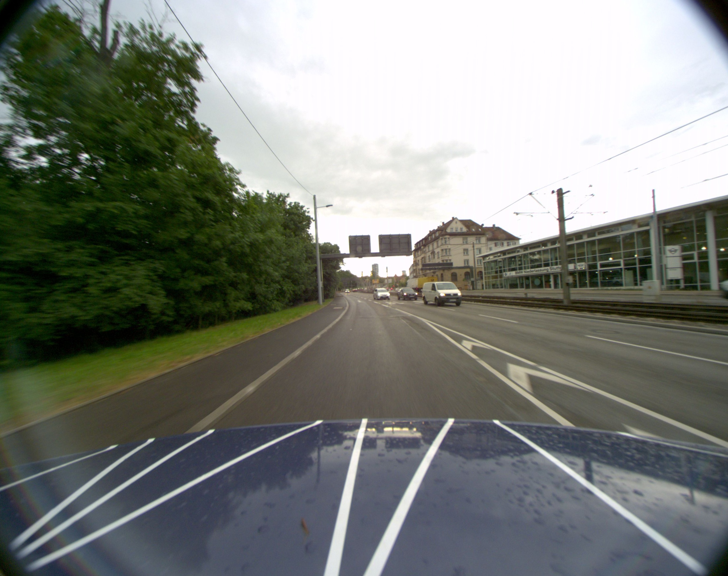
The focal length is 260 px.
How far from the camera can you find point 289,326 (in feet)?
36.9

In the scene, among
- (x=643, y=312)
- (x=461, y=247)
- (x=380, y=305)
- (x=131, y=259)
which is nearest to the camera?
(x=131, y=259)

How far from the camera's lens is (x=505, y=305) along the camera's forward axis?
18.0 metres

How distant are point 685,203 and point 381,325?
36.9 meters

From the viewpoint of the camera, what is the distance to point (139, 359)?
6.63m

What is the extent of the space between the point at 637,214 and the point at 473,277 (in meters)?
32.1

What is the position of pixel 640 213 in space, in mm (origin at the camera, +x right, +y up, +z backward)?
(31643, 8831, -29409)

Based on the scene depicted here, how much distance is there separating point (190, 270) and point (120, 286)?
3375 millimetres

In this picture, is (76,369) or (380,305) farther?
(380,305)

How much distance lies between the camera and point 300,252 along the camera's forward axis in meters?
24.1

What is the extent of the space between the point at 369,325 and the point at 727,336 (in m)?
10.5

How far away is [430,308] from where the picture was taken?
712 inches

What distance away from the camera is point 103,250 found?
9059mm

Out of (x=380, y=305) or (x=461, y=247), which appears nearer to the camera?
(x=380, y=305)

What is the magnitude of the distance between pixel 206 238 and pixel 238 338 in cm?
500

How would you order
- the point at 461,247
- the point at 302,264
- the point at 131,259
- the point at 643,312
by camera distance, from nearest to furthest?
the point at 131,259 < the point at 643,312 < the point at 302,264 < the point at 461,247

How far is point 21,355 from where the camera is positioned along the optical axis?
776 centimetres

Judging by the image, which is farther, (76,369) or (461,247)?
(461,247)

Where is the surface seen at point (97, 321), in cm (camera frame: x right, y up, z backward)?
(-802, -91, -764)

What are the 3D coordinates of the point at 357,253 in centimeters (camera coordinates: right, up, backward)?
(-100, 466, -3166)

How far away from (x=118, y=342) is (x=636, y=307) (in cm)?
2618

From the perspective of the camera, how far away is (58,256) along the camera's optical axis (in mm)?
8326

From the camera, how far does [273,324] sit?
37.9 ft
